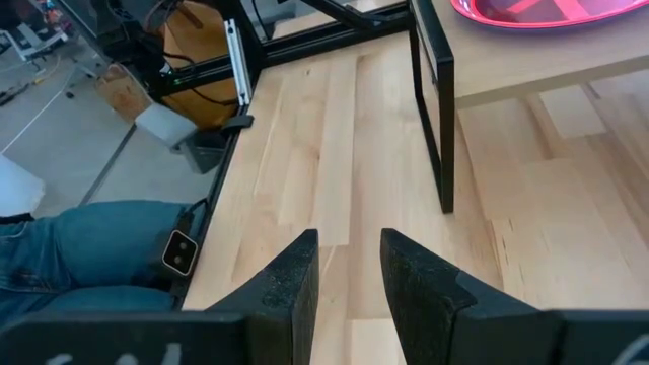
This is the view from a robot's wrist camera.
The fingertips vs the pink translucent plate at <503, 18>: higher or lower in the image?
lower
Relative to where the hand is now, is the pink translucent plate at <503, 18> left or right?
right
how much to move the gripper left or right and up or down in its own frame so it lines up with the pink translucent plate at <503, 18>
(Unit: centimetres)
13.2 right, 8.7 up
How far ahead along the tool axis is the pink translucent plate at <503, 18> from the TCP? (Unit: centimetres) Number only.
19.1
